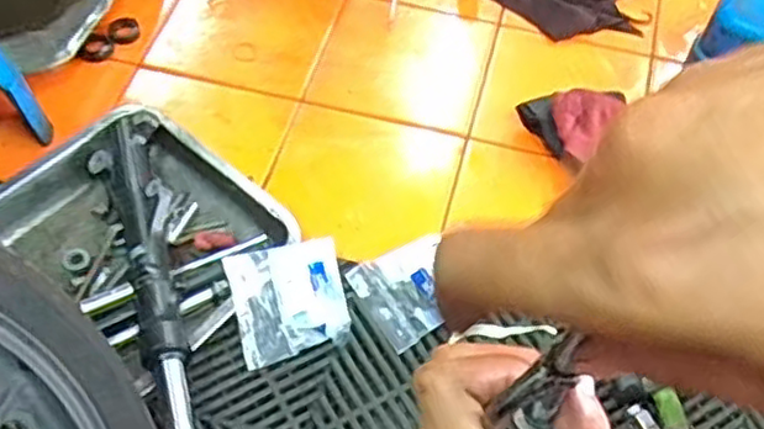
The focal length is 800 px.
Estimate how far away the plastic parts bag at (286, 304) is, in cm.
77.4
